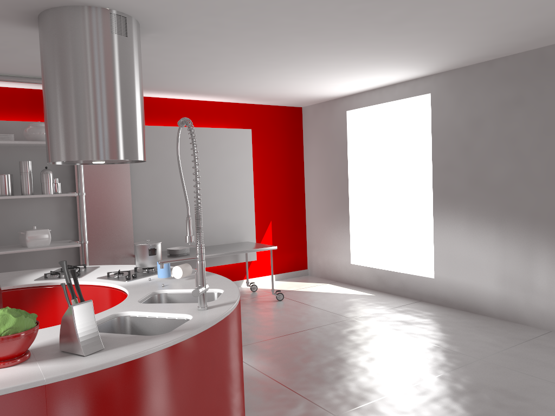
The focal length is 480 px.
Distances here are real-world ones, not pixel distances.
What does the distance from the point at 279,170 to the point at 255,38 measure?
11.5ft

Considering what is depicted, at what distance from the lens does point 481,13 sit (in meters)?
3.38

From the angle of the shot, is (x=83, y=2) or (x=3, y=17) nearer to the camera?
(x=83, y=2)

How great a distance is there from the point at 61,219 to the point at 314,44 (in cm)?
329

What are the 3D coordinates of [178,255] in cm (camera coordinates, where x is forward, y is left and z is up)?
(540, 111, -54)

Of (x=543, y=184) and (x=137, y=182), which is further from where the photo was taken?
(x=137, y=182)

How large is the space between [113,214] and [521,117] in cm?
438

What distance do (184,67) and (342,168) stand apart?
287 cm

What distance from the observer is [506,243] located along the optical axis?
4.75m

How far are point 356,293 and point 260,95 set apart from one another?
2.84 metres

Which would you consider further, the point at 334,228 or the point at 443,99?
the point at 334,228

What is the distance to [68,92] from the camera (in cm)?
299

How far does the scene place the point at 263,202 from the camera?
7.03 metres

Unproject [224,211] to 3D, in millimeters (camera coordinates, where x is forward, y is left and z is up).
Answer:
(6345, 698, -47)

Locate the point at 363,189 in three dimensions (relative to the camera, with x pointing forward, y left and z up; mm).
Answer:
(6769, -1218, 263)

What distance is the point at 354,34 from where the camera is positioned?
148 inches

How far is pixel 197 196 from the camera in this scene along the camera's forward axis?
2251 millimetres

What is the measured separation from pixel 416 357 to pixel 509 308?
145 centimetres

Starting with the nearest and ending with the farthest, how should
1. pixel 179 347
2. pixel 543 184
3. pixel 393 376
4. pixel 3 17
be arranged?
pixel 179 347 → pixel 3 17 → pixel 393 376 → pixel 543 184

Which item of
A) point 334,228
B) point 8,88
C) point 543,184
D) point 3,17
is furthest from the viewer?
point 334,228

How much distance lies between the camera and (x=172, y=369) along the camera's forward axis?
1840 mm

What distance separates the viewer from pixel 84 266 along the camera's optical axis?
3.55m

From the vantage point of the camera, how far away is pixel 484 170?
4900mm
